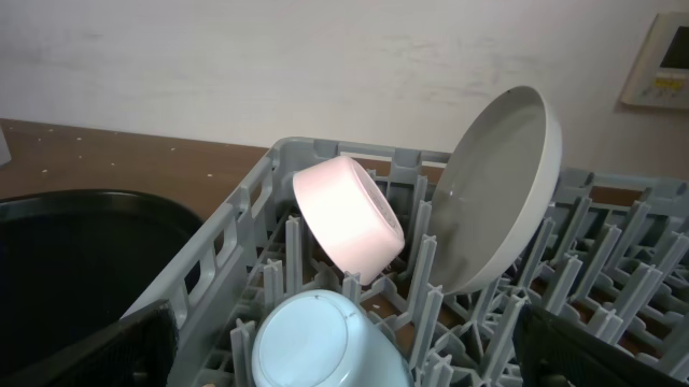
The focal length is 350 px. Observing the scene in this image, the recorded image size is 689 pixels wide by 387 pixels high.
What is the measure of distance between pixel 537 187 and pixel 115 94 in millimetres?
722

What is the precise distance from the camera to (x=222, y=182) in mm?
517

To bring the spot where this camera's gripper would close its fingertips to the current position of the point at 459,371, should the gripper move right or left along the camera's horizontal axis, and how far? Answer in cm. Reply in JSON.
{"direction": "right", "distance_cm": 8.7}

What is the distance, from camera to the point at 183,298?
218 mm

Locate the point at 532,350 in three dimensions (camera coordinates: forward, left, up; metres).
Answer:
(0.085, -0.047, -0.039)

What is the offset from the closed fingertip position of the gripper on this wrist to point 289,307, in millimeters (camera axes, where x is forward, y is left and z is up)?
(82, 26, -23)

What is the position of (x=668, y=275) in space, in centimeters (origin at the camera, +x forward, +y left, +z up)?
(36.1, -34.1, -8.7)

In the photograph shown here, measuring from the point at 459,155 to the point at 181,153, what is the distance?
46.1cm

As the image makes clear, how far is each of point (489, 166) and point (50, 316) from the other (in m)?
0.401

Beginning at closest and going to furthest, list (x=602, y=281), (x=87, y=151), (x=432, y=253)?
(x=432, y=253), (x=602, y=281), (x=87, y=151)

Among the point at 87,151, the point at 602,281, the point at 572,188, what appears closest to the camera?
the point at 602,281

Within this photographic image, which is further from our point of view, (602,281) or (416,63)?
(416,63)

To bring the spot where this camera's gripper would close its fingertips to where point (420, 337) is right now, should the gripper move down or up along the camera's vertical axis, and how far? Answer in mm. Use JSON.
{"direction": "down", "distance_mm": 64}

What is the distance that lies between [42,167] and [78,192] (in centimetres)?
15.7

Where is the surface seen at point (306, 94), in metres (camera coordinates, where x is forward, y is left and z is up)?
(0.598, 0.060, 0.169)

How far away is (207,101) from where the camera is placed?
63.0cm

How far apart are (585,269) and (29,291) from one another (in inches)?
20.01

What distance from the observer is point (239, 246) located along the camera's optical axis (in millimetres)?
300

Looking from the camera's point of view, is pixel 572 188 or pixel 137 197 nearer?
pixel 572 188

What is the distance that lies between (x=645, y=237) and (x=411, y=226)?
28.0 cm

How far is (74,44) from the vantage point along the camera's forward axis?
0.616 meters

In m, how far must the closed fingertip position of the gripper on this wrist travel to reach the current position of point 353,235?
0.175

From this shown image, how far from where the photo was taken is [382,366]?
17.4 centimetres

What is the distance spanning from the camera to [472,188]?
1.132 ft

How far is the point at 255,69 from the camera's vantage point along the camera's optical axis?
59.1 centimetres

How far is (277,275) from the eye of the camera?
0.761 ft

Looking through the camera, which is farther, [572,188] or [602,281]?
[572,188]
